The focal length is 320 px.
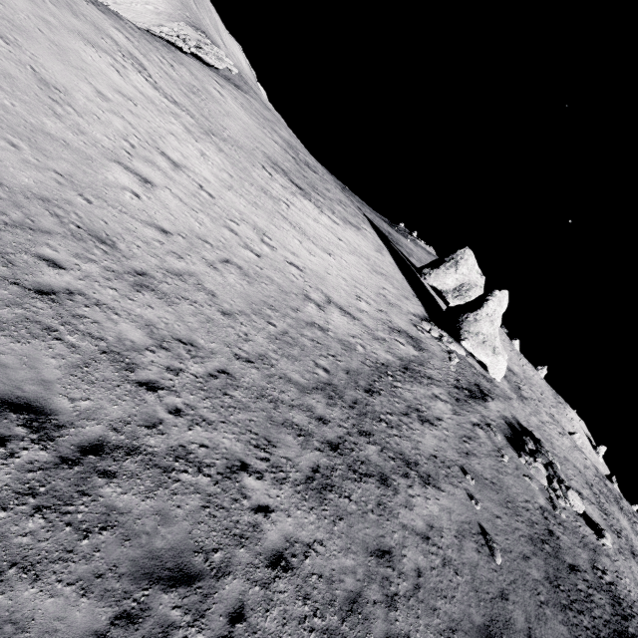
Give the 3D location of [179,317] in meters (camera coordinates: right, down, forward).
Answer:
(-4.46, -0.05, 10.23)

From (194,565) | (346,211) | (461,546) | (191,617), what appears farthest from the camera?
(346,211)

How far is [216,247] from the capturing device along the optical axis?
46.3 feet

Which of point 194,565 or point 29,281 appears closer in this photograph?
point 194,565

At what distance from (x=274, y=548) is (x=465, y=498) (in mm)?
9675

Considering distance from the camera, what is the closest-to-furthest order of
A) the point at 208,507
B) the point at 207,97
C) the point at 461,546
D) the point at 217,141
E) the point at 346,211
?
the point at 208,507 → the point at 461,546 → the point at 217,141 → the point at 207,97 → the point at 346,211

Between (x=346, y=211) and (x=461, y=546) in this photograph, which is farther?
(x=346, y=211)

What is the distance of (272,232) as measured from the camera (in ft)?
61.7

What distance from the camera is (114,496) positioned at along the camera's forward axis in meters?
5.91

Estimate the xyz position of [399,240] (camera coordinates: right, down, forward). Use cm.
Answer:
(1678, -1636, 6669)

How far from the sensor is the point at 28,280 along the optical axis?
7.55m

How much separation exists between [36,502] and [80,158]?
11.4 meters

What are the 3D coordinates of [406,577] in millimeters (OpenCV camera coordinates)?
(2457, 7286, 8984)

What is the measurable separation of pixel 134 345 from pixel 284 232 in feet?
43.5

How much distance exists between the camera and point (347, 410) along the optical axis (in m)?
12.7

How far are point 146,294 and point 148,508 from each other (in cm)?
612

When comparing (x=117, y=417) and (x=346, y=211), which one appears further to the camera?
(x=346, y=211)

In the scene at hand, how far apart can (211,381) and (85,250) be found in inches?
207

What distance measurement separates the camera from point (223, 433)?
8.49 meters

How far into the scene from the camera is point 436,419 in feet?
55.0

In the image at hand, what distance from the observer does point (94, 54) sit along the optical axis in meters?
15.5

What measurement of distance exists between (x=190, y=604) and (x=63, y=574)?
211 cm

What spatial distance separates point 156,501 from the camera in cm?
632
